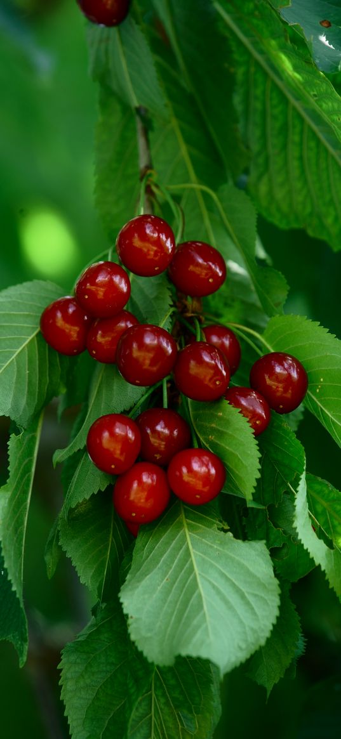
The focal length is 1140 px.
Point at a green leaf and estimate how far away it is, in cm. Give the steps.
Location: (199, 590)
Opposite edges: (143, 531), (254, 651)
Size in pixels = √((254 - 143)² + (651 - 531)²) = 163 px
Actual size ≈ 5.7 cm
Depth = focal length × actual size / size in pixels = 1140 × 5.7 / 163 = 39.9 cm
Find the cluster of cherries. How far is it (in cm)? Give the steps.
Location: (162, 365)
Opposite edges: (131, 219), (192, 502)
Size in pixels = √((192 - 131)² + (502 - 219)²) = 289 px
Actual size ≈ 11.1 cm
Depth = focal length × actual size / size in pixels = 1140 × 11.1 / 289 = 43.8 cm
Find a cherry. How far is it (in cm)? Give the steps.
Location: (141, 493)
Opposite edges: (126, 521), (156, 465)
Size in pixels = √((156 - 126)² + (521 - 465)²) = 64 px
Actual size ≈ 2.3 cm
Depth = focal length × actual size / size in pixels = 1140 × 2.3 / 64 = 41.0 cm
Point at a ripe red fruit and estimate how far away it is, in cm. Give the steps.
Location: (279, 380)
Opposite edges: (263, 356), (296, 406)
Size in pixels = √((296 - 263)² + (406 - 356)²) = 60 px
Actual size ≈ 2.4 cm
Depth = focal length × actual size / size in pixels = 1140 × 2.4 / 60 = 45.6 cm
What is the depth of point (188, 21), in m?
0.579
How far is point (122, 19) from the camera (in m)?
0.553
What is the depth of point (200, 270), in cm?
46.3
